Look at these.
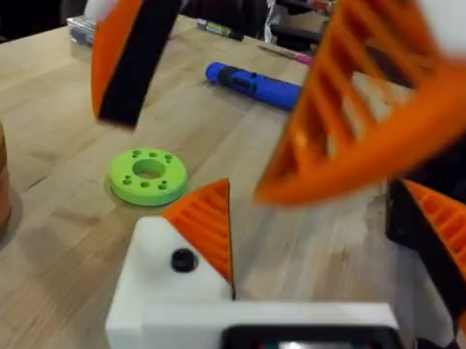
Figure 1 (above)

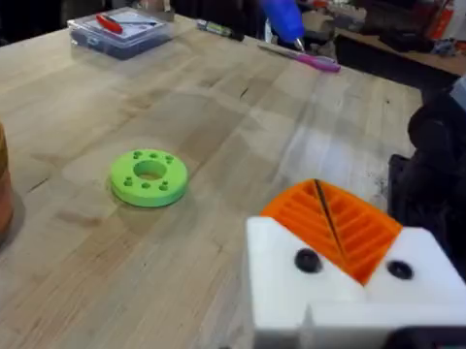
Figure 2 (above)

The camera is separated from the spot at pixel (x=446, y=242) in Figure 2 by 40.5 centimetres.
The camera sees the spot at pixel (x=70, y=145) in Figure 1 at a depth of 44.1 centimetres.
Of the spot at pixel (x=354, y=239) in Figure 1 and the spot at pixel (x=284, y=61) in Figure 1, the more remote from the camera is the spot at pixel (x=284, y=61) in Figure 1.
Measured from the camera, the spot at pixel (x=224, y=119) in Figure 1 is 57.7 centimetres away.
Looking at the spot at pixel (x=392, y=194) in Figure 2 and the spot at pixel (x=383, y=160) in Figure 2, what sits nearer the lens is the spot at pixel (x=392, y=194) in Figure 2.
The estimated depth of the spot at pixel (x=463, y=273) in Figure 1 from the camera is 11.8 centimetres.
